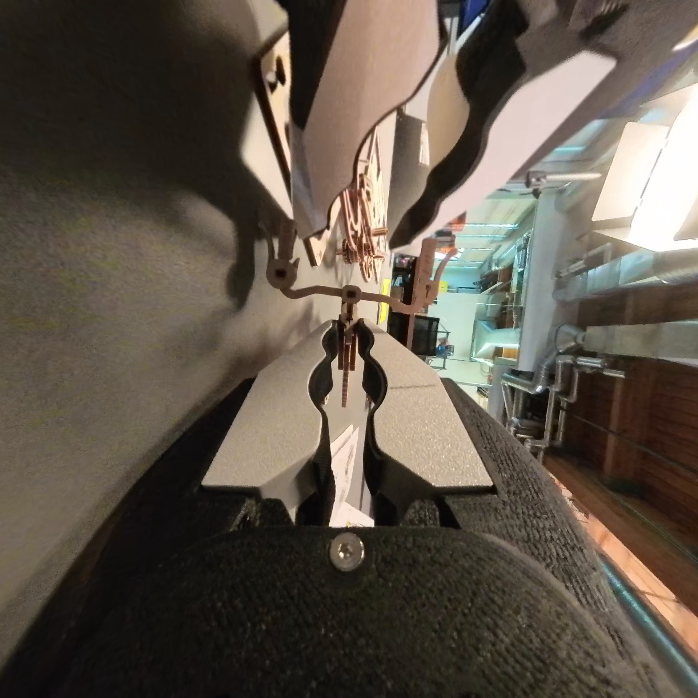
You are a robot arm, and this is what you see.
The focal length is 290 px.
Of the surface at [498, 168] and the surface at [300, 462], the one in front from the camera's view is the surface at [300, 462].
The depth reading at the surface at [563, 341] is 166.3 inches.
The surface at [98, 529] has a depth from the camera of 2.5 inches.
